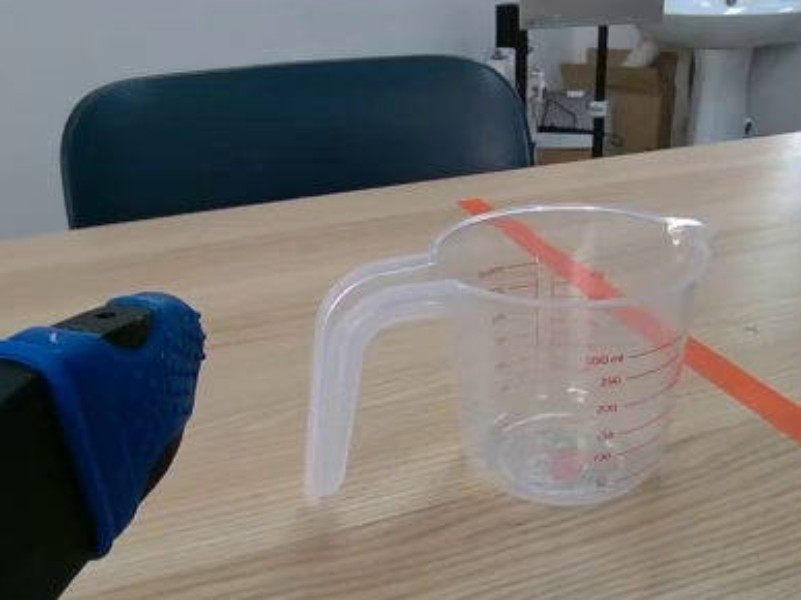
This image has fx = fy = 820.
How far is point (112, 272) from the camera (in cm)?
51.0
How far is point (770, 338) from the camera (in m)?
0.408
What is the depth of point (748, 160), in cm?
72.9
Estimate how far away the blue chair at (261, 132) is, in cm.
70.2
